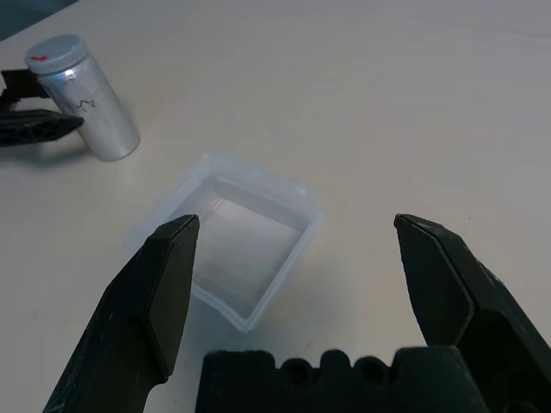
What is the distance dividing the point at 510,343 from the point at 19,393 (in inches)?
10.83

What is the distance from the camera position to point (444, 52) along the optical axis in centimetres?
39.5

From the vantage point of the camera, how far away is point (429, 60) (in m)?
0.39

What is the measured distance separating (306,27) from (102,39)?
1.224 feet

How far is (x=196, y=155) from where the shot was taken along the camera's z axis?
1.139 ft

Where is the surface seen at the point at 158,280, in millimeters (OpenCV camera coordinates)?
(-28, 19, 84)

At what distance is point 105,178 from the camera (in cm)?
34.7

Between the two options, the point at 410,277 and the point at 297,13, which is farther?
the point at 297,13

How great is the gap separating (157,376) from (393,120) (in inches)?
12.43

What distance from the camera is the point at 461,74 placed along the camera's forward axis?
1.195 ft

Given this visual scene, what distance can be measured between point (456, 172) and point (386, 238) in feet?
0.30

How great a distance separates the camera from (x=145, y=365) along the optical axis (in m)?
0.08

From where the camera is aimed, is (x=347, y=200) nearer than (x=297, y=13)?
Yes

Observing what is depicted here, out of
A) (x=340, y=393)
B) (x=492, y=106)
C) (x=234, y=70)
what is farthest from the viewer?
(x=234, y=70)

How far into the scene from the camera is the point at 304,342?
0.21m

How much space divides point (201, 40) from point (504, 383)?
1.858 feet

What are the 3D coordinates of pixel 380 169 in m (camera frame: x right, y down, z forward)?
(0.095, -0.032, 0.296)

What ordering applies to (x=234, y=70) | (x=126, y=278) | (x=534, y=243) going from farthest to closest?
(x=234, y=70) > (x=534, y=243) > (x=126, y=278)

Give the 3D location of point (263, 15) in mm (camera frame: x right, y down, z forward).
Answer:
(-11, -313, 553)

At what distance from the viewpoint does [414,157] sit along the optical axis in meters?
0.30

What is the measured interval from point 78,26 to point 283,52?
47.6cm

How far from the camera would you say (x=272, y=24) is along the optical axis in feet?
1.72
